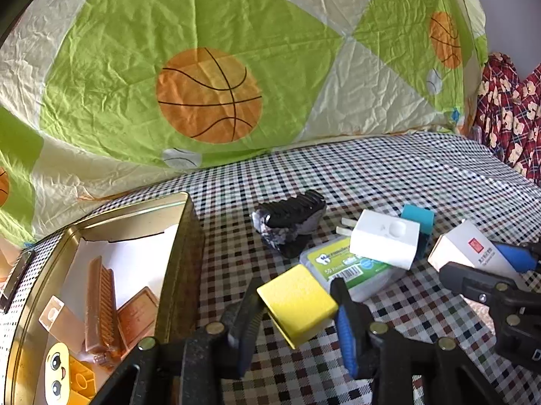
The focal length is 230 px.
To drag the white plug adapter toward the centre of the photo, which way should it be pulled, right or left?
A) left
B) right
Answer: A
If a function returns true when its first argument is farther from the camera, does `check(the yellow block at x=297, y=304, the white plug adapter)` return true?
A) no
B) yes
Answer: A
Going from the bottom of the image toward the top, which do you get to later: the white plug adapter or the yellow block at x=297, y=304?
A) the white plug adapter
B) the yellow block
Answer: A
Which way would a fan aimed from the yellow block at x=297, y=304 at the white plug adapter push the air, left or right as seen by the camera?
A) left
B) right
Answer: B
Counting pixel columns from the left edge, does the open gold tin at x=178, y=232 come before the middle column?
A) no
B) yes
Answer: B
